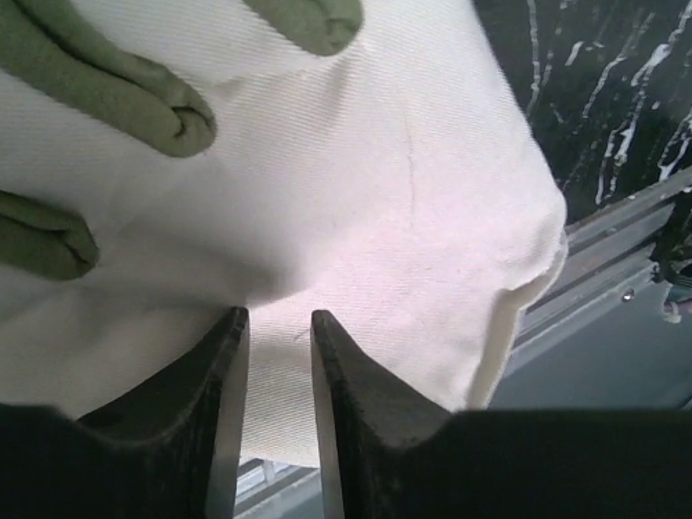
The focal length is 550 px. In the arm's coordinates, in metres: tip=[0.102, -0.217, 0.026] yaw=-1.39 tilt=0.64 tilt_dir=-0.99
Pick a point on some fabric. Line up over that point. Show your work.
Fabric: at (372, 187)
Going straight down, the gripper lands at: (263, 303)
Offset right in the picture ≈ 0.031 m
Offset up in the picture ≈ 0.031 m
Picture right, in the arm's axes = (cos(yaw), sin(yaw)) = (cos(-1.39), sin(-1.39)) = (0.180, -0.984)
Picture up, in the arm's axes = (-sin(yaw), cos(yaw)) = (0.984, 0.180)
Move = offset right × picture right + offset up × picture up = 0.031 × (0.180, -0.984) + 0.031 × (0.984, 0.180) = (0.036, -0.025) m
Target = tip + move = (0.102, -0.217) + (0.036, -0.025) = (0.138, -0.242) m
Length of the move = √(0.036² + (-0.025)²) = 0.044 m
Lined up before moving (within 0.02 m)? 0.044 ≥ 0.02, so no
